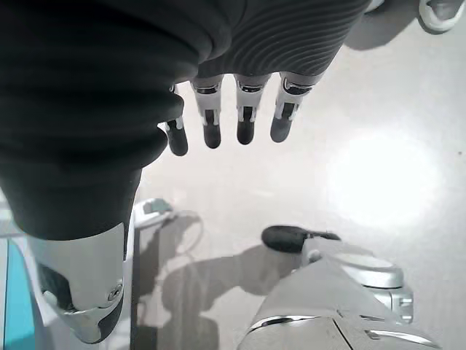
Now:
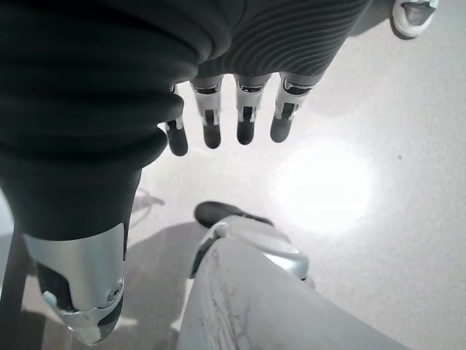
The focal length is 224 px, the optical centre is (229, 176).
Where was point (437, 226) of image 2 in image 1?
out of view
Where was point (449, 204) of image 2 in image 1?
out of view
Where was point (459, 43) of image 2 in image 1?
out of view
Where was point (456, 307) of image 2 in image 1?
out of view
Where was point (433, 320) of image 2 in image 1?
out of view
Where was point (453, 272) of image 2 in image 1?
out of view
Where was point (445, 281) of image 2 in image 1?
out of view
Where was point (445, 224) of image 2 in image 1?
out of view
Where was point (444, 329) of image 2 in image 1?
out of view
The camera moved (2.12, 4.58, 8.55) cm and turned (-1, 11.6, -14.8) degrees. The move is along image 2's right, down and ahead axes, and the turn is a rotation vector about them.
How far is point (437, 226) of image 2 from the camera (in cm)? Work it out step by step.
Same point in image 1: out of view, so can't triangulate
Depth ≈ 52.6 cm
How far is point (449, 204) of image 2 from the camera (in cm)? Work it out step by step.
Same point in image 1: out of view, so can't triangulate
Depth ≈ 52.5 cm
